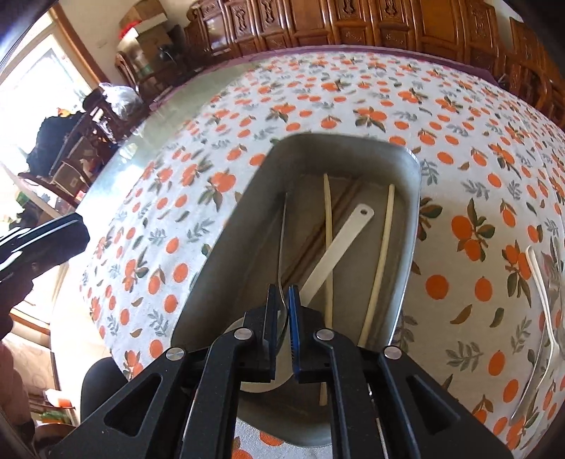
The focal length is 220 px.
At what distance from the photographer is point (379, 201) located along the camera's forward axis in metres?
0.182

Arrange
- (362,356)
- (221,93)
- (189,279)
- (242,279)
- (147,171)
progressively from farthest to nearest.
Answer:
1. (221,93)
2. (147,171)
3. (189,279)
4. (242,279)
5. (362,356)

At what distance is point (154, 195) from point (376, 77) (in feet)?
1.503

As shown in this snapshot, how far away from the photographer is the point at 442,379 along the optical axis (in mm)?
101

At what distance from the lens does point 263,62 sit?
1.668ft

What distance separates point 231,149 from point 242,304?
0.727 ft

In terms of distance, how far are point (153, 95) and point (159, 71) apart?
0.702 feet

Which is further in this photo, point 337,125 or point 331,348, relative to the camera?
point 337,125

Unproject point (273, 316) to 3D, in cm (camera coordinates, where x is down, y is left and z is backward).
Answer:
(3.6, 0.3, -9.5)

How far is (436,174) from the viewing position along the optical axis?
0.589ft

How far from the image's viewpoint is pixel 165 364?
0.194 feet

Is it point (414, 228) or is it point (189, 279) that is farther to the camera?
point (189, 279)

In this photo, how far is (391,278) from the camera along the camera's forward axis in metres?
0.149

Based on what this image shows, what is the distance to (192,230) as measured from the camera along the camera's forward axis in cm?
23.6

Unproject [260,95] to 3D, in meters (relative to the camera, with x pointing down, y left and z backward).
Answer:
(-0.285, 0.041, -0.366)

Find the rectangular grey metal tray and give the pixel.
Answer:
(409, 225)

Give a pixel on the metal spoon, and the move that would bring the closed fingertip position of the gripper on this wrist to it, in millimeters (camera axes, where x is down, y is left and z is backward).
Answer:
(279, 266), offset (-13, 2, -53)

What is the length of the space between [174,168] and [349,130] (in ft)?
0.903

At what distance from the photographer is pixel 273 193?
19.6cm
